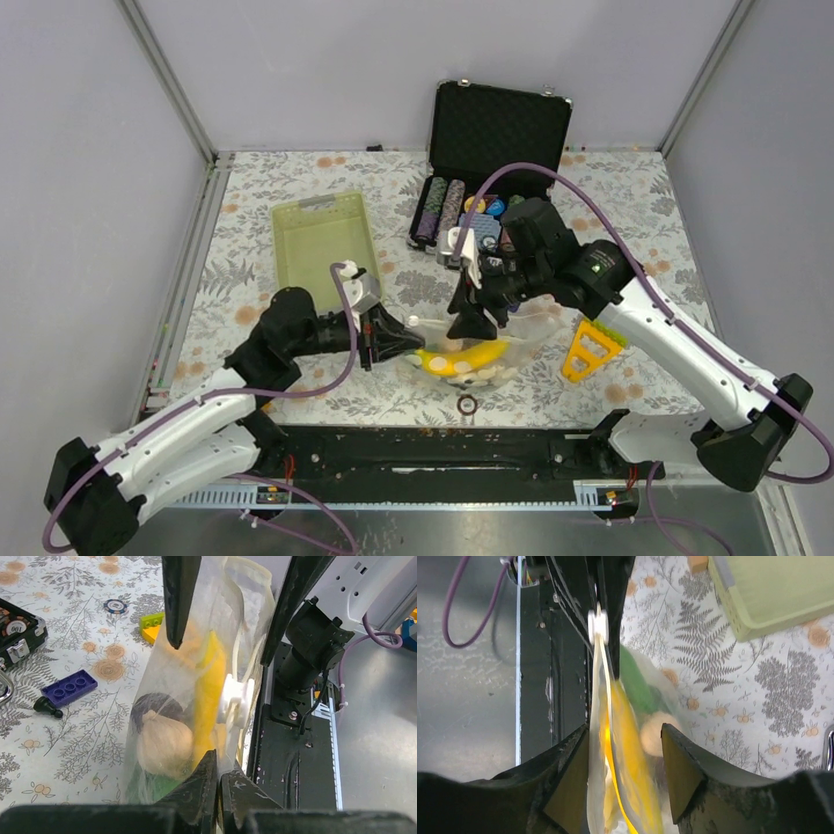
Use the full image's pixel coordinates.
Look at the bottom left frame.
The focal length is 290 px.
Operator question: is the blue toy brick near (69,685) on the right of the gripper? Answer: no
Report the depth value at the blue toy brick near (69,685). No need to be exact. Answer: 40 centimeters
